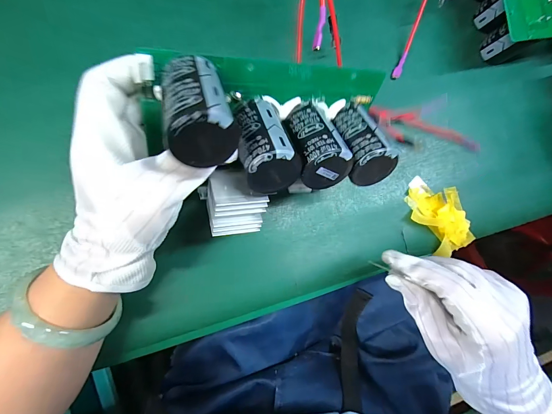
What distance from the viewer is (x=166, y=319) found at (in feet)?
0.834

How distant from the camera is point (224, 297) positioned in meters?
0.263

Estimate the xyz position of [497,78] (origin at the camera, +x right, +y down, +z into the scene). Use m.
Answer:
(0.250, -0.144, 0.324)

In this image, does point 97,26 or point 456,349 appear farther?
point 97,26

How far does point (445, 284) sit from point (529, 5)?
27.8 centimetres

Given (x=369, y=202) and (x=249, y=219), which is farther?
(x=369, y=202)

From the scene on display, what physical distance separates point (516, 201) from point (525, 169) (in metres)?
0.041

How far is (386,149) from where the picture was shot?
18.2 centimetres

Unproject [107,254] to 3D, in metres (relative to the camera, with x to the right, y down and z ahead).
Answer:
(-0.104, 0.029, 0.177)

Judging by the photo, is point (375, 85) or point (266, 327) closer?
point (375, 85)

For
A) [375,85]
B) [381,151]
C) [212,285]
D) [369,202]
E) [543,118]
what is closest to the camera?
[381,151]

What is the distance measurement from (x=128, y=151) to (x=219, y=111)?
0.070 meters

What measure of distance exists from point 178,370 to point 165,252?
21.7cm

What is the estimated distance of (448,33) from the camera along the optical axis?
31.4 cm

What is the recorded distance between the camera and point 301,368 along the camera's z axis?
343 millimetres

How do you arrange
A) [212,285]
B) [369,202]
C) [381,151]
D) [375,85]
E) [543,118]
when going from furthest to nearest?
[543,118]
[369,202]
[212,285]
[375,85]
[381,151]

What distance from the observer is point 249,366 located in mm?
346

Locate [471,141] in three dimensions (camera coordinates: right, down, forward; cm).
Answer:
(21.3, -7.2, 31.4)

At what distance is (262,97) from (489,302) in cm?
20.9

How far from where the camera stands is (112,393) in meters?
0.469

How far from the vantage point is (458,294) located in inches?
7.80

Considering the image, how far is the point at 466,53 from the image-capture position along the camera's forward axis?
12.53 inches

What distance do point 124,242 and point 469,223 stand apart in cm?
32.9
